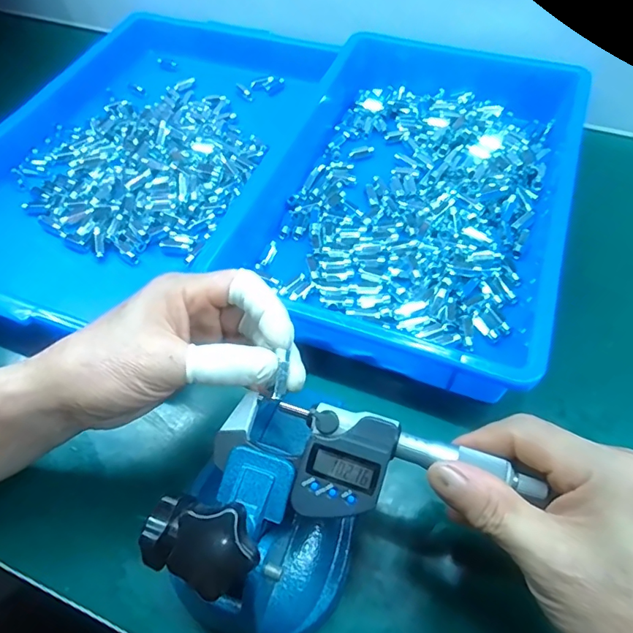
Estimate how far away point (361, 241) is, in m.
0.413
